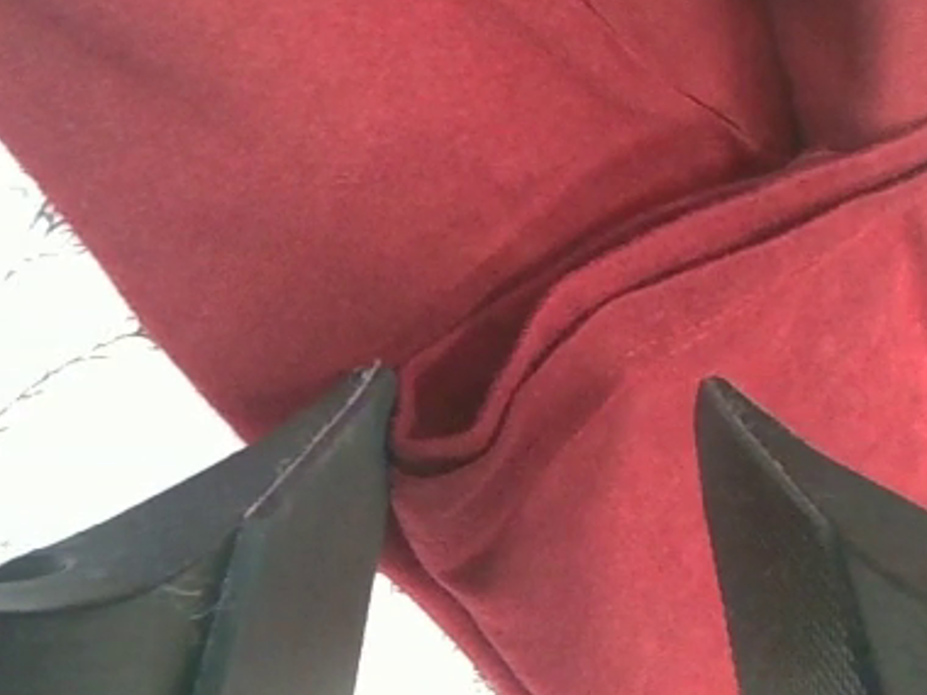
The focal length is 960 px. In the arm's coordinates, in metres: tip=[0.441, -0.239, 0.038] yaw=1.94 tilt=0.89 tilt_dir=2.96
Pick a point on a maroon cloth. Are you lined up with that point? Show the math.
Maroon cloth: at (569, 52)
Where the gripper would land if lowered straight down: (519, 387)
Offset right in the picture ≈ 0.014 m
Offset up in the picture ≈ 0.053 m
Picture right, in the arm's axes = (cos(yaw), sin(yaw)) = (cos(1.94), sin(1.94)) = (-0.361, 0.933)
Picture up, in the arm's axes = (-sin(yaw), cos(yaw)) = (-0.933, -0.361)
Move = offset right × picture right + offset up × picture up = 0.014 × (-0.361, 0.933) + 0.053 × (-0.933, -0.361) = (-0.055, -0.006) m
Target = tip + move = (0.441, -0.239) + (-0.055, -0.006) = (0.386, -0.245) m
Distance to move = √((-0.055)² + (-0.006)²) = 0.055 m
Lined up (within 0.02 m)? 0.055 ≥ 0.02, so no
